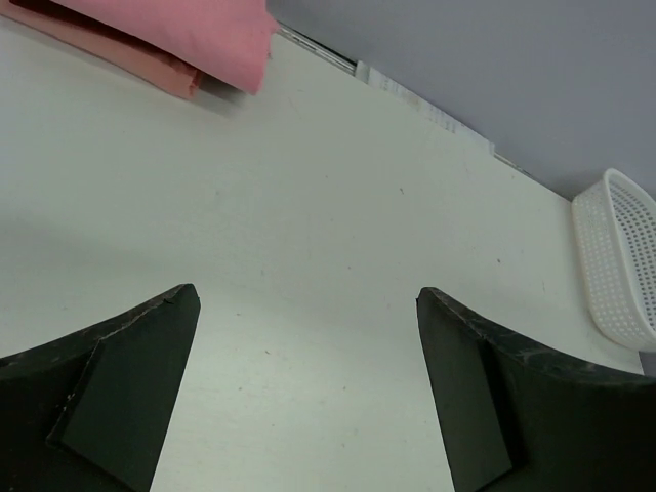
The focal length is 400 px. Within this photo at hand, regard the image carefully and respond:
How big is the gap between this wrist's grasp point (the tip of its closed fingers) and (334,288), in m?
0.317

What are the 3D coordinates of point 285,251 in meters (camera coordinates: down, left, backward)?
(0.002, 0.039, -0.449)

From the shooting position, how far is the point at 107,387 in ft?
0.294

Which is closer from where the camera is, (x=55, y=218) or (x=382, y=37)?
(x=55, y=218)

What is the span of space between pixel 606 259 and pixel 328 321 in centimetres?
57.3

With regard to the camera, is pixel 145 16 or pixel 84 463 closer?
pixel 84 463

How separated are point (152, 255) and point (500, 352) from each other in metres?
0.350

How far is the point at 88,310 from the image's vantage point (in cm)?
33.4

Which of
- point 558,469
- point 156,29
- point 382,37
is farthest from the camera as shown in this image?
point 382,37

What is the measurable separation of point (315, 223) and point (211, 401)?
0.227 metres

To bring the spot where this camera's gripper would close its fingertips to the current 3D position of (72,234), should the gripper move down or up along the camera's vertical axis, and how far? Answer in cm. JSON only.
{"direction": "up", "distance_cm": 3.0}

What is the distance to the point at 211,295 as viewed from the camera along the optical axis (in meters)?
0.391

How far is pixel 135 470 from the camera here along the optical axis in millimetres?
104

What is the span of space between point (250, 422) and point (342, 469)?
10.9 centimetres

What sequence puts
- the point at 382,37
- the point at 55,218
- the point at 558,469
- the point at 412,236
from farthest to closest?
the point at 382,37, the point at 412,236, the point at 55,218, the point at 558,469

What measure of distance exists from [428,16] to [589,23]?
219 millimetres

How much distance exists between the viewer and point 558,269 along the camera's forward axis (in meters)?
0.724

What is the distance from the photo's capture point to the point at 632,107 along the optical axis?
2.194 ft

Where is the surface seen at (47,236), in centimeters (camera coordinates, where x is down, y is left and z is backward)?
(-1.2, 23.1, -33.7)

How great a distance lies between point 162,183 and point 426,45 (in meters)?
0.460

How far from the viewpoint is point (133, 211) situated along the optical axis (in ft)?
1.247

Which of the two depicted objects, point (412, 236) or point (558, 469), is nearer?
point (558, 469)

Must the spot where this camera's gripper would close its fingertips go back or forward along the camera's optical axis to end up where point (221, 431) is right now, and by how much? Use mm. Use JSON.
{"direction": "forward", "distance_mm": 204}

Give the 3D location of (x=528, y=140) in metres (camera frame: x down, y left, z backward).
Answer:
(-0.210, -0.401, -0.770)

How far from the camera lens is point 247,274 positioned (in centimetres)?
41.7

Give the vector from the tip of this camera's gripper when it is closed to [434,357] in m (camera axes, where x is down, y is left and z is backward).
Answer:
(0.018, -0.042, 0.021)

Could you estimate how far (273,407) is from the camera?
38.3 cm
